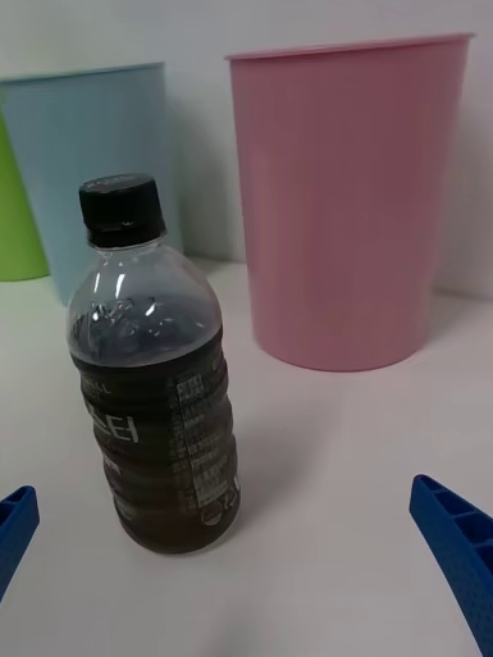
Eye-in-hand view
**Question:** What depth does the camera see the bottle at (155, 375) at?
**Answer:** 0.20 m

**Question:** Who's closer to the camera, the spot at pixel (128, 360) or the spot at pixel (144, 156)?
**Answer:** The spot at pixel (128, 360)

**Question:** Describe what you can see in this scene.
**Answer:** A plastic bottle of dark liquid stands on a white surface. Behind it are pink, light blue and green containers near a pale wall. Blue gripper fingers show at the left and right edges.

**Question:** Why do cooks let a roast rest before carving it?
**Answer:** So the meat keeps more of its juices.

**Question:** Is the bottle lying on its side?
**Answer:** No, it's standing up.

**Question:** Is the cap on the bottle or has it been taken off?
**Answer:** The black cap is on the bottle.

